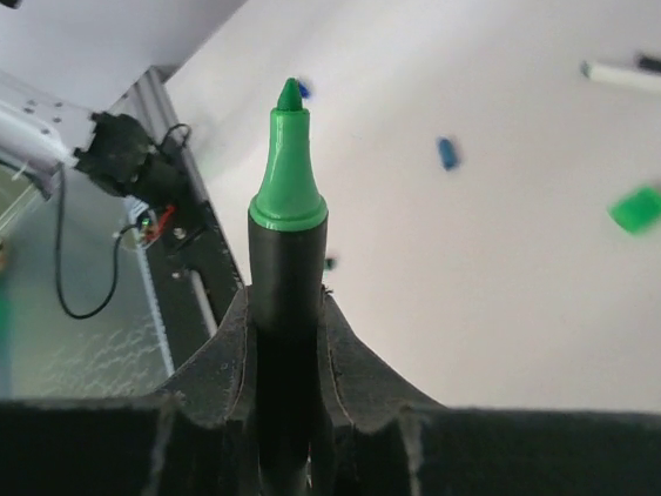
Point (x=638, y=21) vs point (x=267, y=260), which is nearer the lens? point (x=267, y=260)
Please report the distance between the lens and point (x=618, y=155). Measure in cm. 41.2 cm
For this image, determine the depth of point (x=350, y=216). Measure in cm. 52.5 cm
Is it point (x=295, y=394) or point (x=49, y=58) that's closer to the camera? point (x=295, y=394)
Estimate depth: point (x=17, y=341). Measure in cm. 76.4 cm
